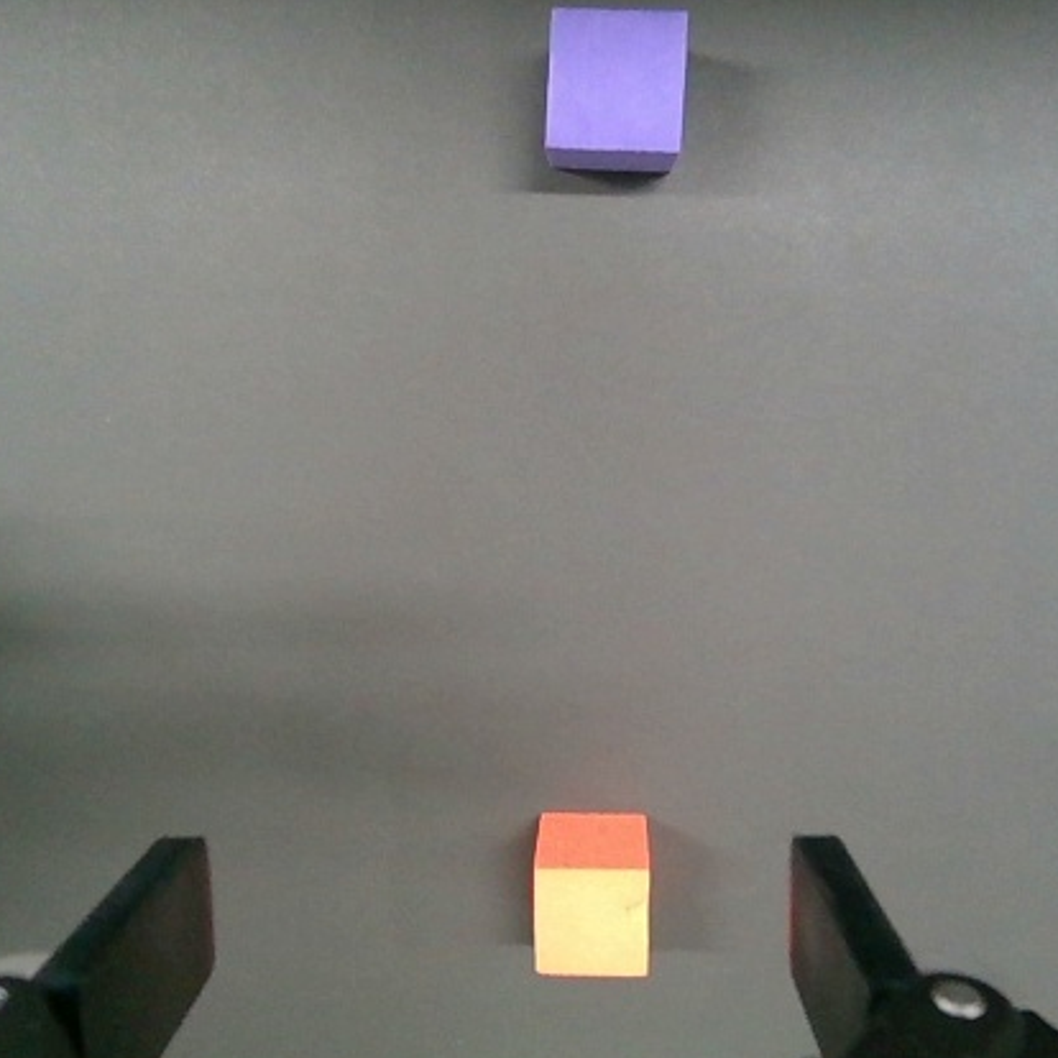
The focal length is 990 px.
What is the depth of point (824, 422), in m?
0.518
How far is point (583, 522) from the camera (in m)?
0.535
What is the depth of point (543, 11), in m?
0.487
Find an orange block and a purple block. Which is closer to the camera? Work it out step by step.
Orange block: at (596, 890), depth ≈ 50.8 cm
Purple block: at (617, 85), depth ≈ 43.7 cm
Depths: 43.7 < 50.8
Closer to the camera: purple block
